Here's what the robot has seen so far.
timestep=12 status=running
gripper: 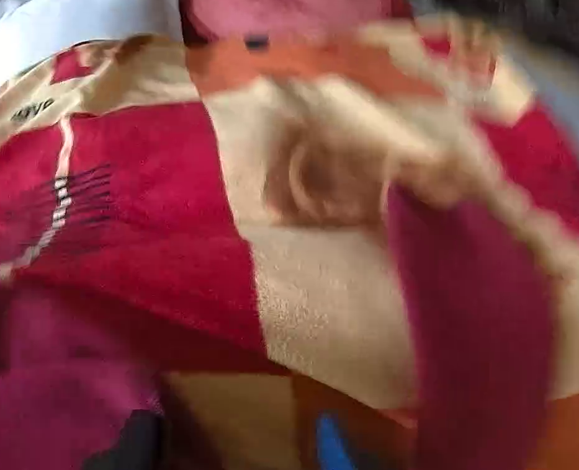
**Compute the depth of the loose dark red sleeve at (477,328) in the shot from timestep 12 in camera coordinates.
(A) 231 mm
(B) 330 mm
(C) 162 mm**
C

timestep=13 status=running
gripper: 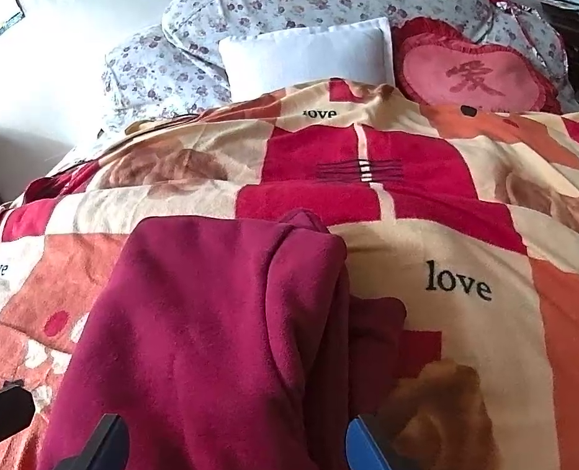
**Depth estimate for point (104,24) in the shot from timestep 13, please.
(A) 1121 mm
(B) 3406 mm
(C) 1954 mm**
A

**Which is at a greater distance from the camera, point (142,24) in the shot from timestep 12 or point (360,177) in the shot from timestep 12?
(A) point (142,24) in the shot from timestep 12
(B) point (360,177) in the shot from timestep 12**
A

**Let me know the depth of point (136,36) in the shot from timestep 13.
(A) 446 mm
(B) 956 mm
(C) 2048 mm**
B

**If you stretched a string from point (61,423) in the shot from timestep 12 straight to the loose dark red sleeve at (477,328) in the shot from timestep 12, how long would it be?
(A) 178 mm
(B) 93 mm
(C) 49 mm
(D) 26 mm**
A

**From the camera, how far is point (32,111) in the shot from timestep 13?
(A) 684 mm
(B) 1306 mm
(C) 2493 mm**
B

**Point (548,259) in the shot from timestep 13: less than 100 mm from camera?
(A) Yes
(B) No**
B

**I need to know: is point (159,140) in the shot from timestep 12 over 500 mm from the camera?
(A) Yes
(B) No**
B

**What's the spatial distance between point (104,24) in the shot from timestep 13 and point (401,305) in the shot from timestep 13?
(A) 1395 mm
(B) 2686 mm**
A

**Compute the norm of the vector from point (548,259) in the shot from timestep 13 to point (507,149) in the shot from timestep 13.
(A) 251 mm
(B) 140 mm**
A

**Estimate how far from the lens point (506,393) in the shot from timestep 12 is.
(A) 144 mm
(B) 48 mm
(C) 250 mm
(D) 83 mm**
A

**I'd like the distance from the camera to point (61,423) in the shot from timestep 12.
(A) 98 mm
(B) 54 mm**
A

